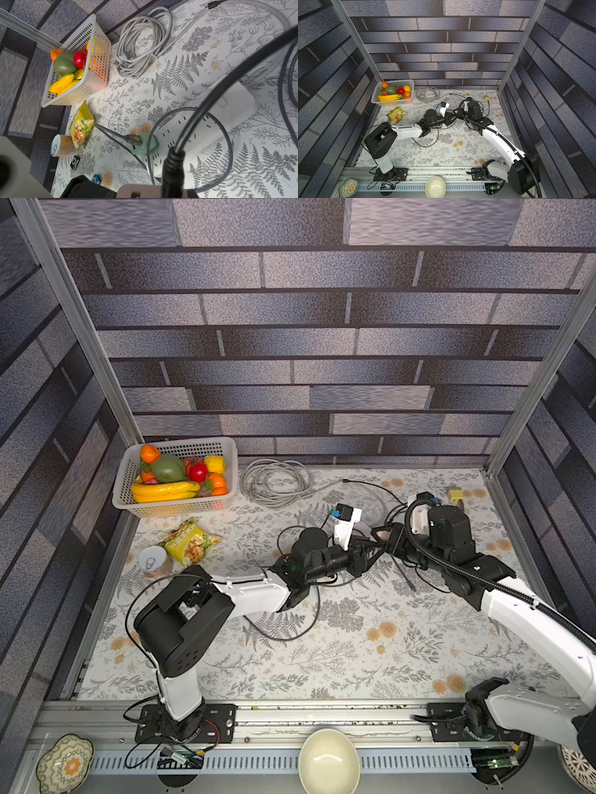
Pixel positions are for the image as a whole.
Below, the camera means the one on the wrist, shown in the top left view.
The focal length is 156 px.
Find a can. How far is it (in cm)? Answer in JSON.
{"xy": [62, 145], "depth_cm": 55.2}
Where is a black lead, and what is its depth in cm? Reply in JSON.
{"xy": [173, 182], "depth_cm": 6.9}
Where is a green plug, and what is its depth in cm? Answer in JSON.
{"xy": [144, 139], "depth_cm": 29.2}
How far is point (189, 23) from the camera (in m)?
0.40
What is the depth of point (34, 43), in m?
0.69
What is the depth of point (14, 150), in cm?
9.6
